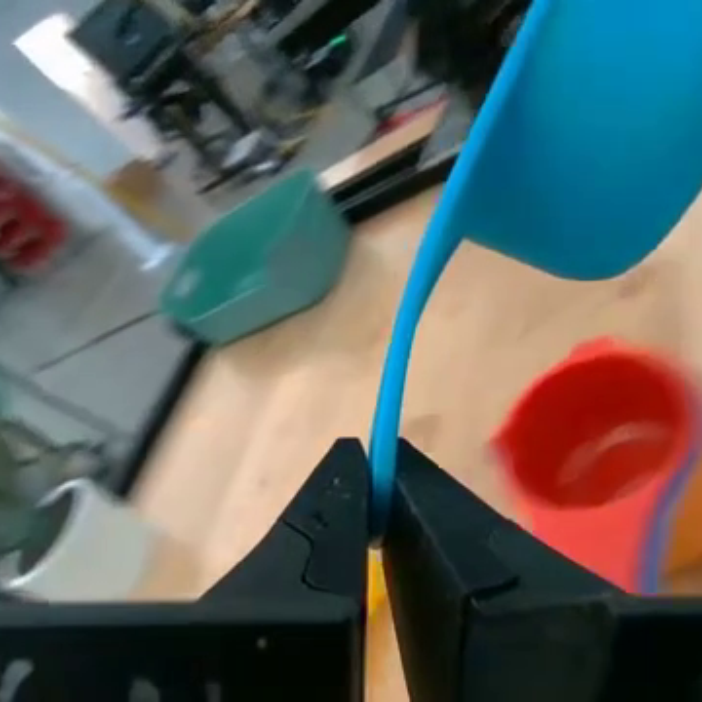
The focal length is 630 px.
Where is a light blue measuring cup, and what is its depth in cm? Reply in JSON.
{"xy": [628, 80], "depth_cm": 10.2}
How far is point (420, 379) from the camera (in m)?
0.434
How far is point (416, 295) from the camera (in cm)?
9.8
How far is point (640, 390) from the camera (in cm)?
25.7
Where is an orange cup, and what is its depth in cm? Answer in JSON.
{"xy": [615, 455], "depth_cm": 27.6}
